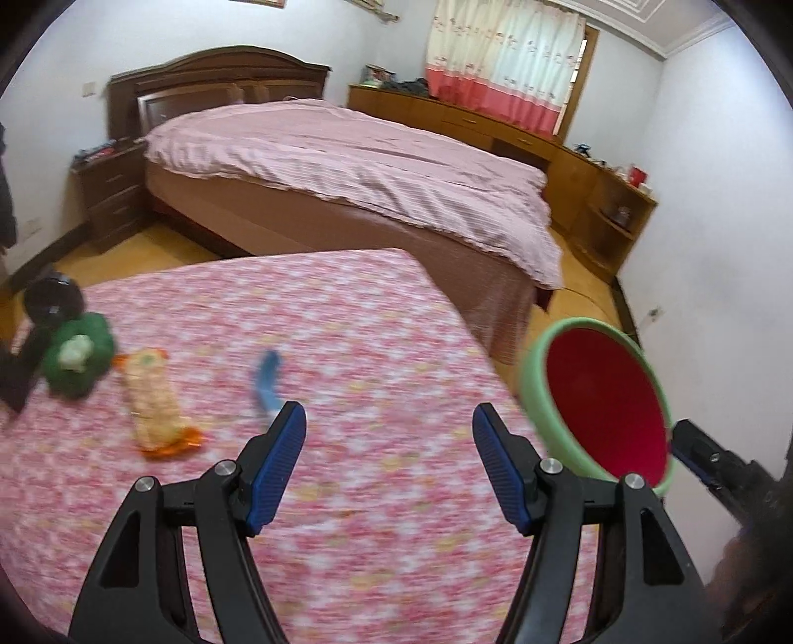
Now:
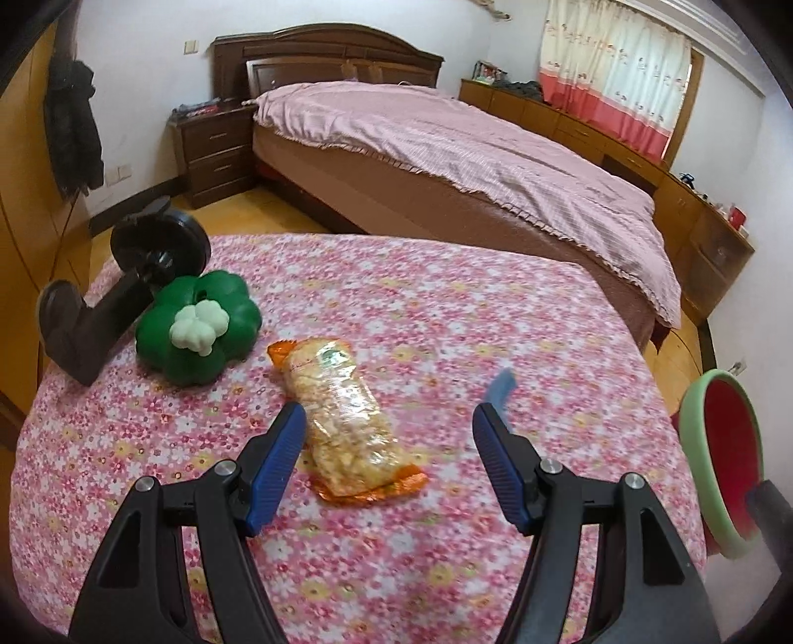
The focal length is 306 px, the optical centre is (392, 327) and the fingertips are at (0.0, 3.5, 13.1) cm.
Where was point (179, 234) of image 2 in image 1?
[63, 290]
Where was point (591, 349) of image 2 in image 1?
[389, 323]
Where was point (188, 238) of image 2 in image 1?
[69, 292]
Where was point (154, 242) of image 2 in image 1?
[48, 299]
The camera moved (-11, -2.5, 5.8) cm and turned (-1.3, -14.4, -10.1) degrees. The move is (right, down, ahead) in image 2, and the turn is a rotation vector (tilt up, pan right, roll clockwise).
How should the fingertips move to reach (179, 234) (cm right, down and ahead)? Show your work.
Same point in image 1: (63, 290)
Lens distortion: too large to triangulate
Depth by eye ≈ 17.7 cm
Right of the camera ≈ -15.7 cm
Down from the camera ≈ -6.9 cm
From the fingertips = (right, down, depth) - fingertips = (-15.7, -6.9, 17.7) - (0.0, 3.5, 13.1) = (-15.7, -10.4, 4.6) cm
Between the fingers? no
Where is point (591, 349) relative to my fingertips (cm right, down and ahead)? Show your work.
Same point in image 1: (389, 323)
Lens distortion: too large to triangulate
Depth by eye ≈ 23.0 cm
Right of the camera ≈ 17.6 cm
Down from the camera ≈ 2.0 cm
From the fingertips = (right, down, depth) - fingertips = (17.6, 2.0, 23.0) - (0.0, 3.5, 13.1) = (17.6, -1.5, 9.9) cm
Between the fingers? no
